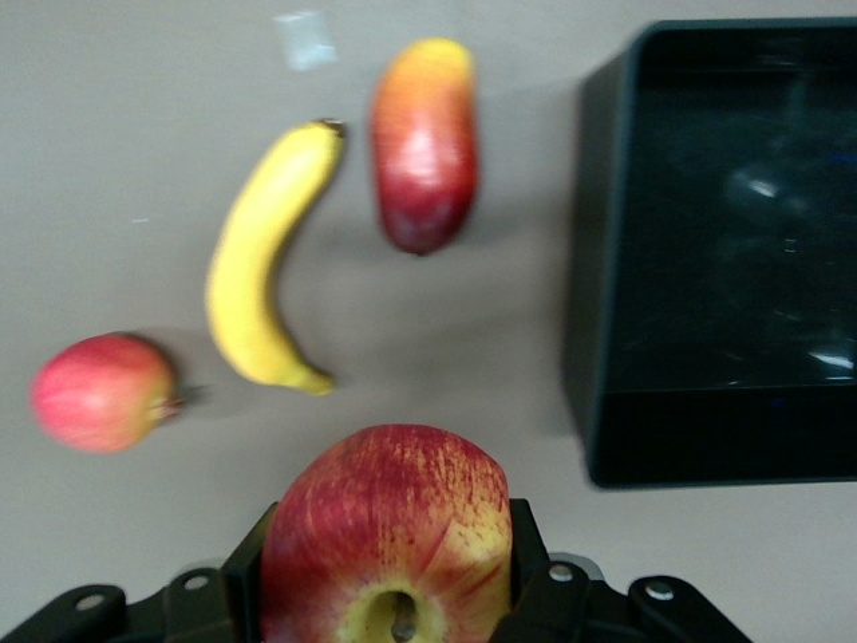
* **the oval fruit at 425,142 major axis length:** 114 millimeters
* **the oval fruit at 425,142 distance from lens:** 277 millimeters
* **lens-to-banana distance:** 325 millimeters
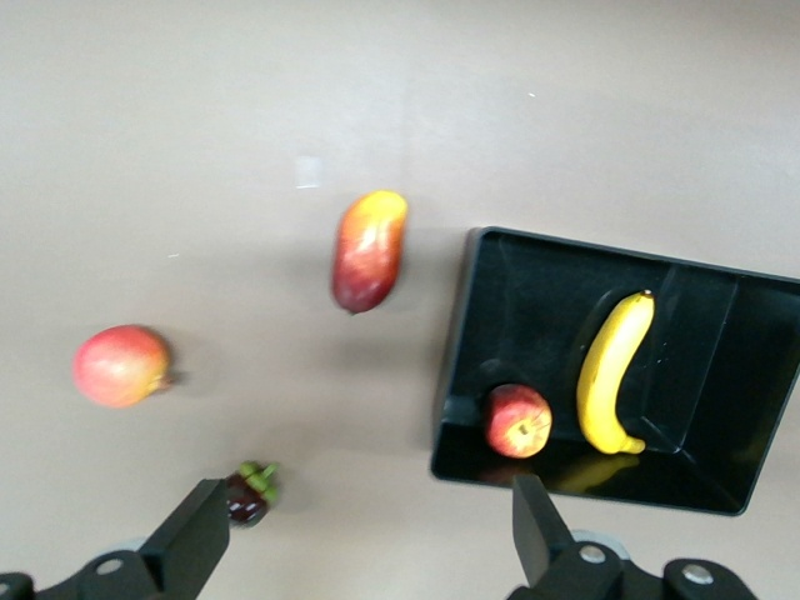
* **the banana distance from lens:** 503 millimeters
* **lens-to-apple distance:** 486 millimeters
